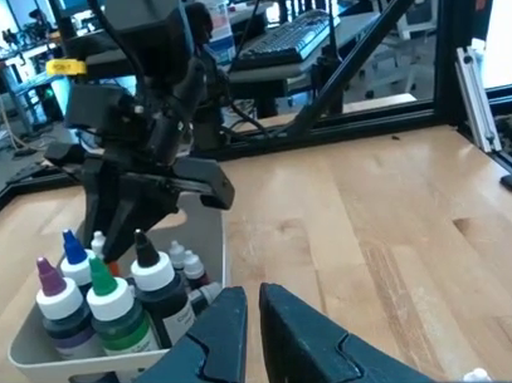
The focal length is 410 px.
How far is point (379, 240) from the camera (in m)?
0.409
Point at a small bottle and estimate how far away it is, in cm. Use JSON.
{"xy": [122, 325], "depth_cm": 25.9}
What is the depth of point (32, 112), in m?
4.678
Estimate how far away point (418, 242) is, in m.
0.392
